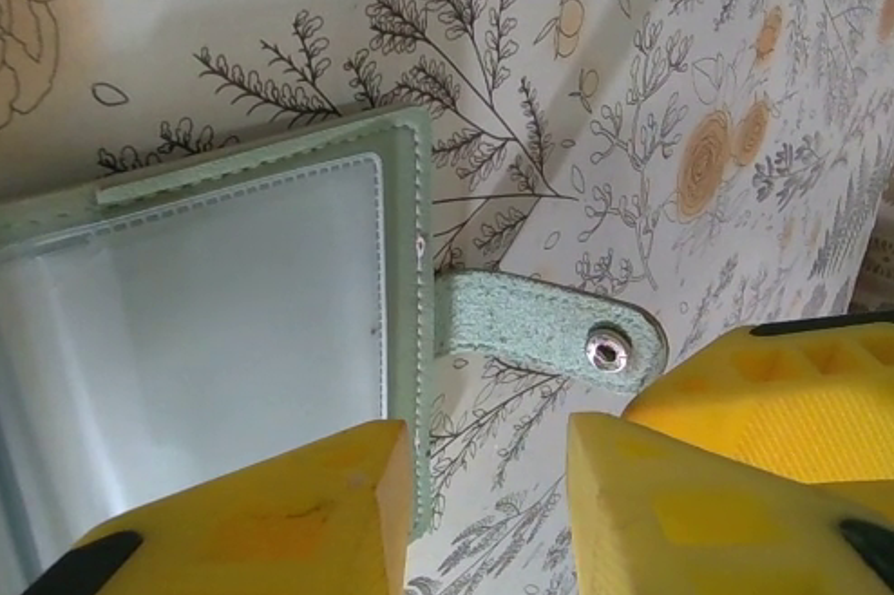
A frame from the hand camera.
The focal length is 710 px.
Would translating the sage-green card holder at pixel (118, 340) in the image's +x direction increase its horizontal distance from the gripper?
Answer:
no
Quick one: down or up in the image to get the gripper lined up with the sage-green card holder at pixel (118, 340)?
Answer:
up
